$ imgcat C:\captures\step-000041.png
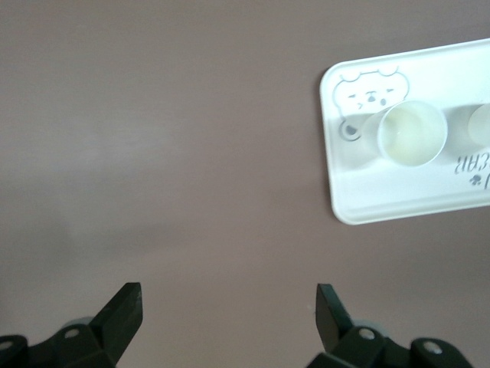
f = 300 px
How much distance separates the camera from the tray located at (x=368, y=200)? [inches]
~16.7 inches
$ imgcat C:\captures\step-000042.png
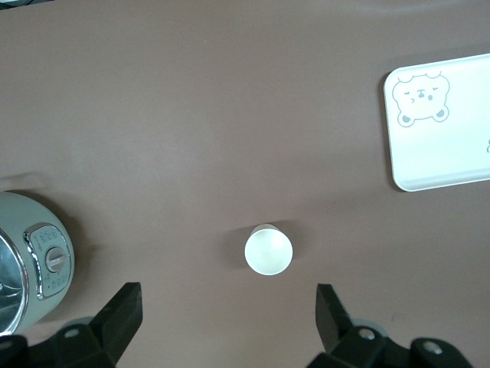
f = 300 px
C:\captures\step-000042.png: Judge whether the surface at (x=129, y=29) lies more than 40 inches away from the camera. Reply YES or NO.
NO
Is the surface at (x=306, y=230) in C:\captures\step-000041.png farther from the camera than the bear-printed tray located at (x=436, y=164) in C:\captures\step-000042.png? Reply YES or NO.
NO
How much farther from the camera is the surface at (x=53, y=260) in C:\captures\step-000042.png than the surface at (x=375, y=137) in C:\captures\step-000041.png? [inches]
4.3 inches
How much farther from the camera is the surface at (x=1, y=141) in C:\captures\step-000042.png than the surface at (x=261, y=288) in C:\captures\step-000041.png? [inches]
3.6 inches
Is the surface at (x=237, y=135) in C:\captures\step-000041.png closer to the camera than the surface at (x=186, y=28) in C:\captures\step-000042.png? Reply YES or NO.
YES
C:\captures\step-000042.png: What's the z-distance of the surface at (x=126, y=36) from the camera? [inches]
~20.6 inches
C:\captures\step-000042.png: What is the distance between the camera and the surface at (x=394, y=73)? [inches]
~20.6 inches
